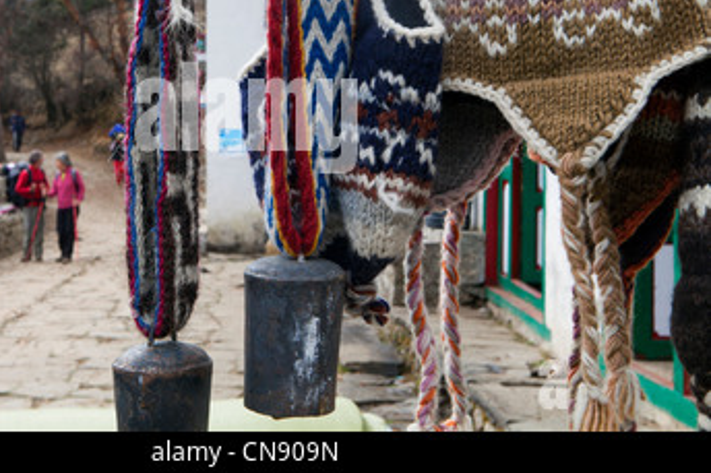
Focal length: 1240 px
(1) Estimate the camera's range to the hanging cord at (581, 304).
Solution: 1042 millimeters.
